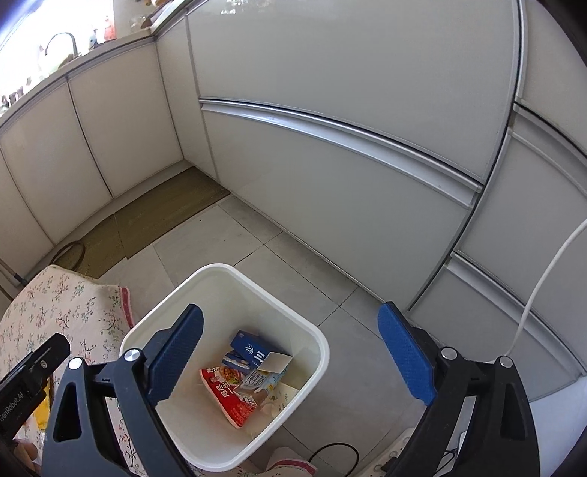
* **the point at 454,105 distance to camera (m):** 0.172
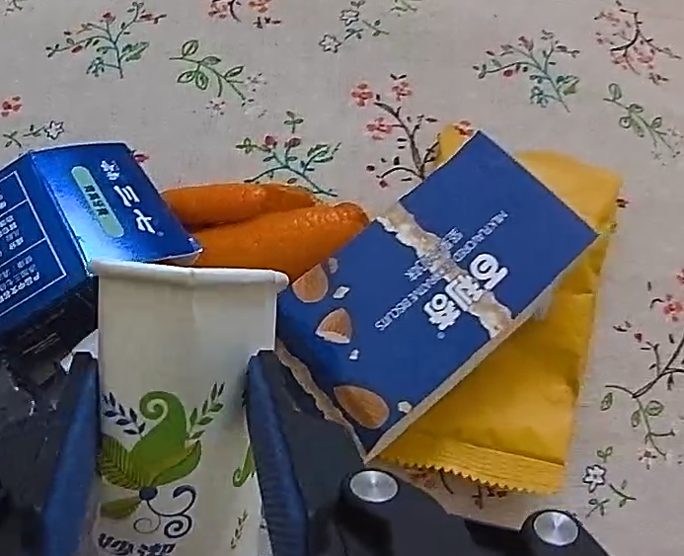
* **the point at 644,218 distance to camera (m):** 0.236
